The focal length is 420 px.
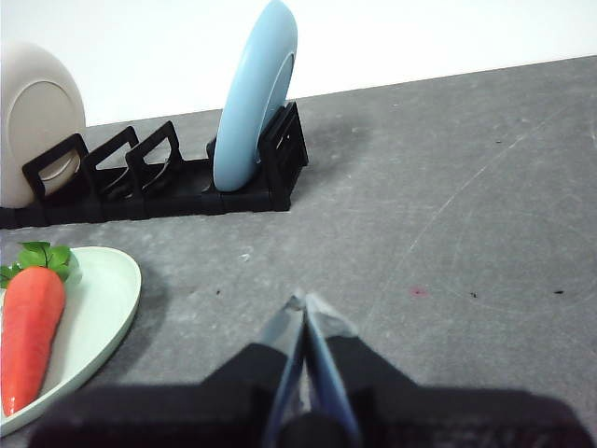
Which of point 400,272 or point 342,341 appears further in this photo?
point 400,272

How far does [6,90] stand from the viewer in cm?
43.4

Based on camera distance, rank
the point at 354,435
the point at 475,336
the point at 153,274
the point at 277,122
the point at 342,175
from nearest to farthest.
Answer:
1. the point at 354,435
2. the point at 475,336
3. the point at 153,274
4. the point at 277,122
5. the point at 342,175

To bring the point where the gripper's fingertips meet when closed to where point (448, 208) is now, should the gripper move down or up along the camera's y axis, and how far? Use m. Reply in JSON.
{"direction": "up", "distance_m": 0.039}

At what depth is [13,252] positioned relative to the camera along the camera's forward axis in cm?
47.4

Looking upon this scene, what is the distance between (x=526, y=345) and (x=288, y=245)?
0.205m

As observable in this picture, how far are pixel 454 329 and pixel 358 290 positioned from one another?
7.4 cm

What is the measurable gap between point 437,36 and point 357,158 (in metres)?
0.323

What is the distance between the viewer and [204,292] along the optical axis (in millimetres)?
348

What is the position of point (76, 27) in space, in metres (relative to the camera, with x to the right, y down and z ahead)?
(-0.429, -0.366, 0.790)

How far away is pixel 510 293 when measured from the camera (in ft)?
0.921

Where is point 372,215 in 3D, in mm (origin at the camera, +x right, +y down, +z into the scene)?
(63, -7, 395)

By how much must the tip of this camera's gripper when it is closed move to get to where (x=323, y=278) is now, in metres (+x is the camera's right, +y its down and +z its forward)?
(0.014, 0.019, 0.199)

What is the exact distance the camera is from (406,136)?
1.757 ft

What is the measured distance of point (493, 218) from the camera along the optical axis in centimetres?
35.3

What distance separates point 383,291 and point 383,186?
0.527 feet

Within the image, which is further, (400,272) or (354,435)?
(400,272)

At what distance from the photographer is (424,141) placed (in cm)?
51.0

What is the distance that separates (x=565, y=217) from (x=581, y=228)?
0.017 m

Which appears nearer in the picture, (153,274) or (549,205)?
(549,205)

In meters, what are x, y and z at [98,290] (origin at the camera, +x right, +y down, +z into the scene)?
(-0.183, 0.060, 0.373)

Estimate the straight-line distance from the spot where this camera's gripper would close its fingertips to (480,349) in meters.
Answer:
0.163

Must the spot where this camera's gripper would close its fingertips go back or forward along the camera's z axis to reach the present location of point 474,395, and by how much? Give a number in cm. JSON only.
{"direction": "back", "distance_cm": 7.6}

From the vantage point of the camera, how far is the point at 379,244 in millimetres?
356

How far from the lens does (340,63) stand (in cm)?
73.9

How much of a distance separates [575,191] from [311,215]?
233 millimetres

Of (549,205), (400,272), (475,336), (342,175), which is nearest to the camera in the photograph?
(475,336)
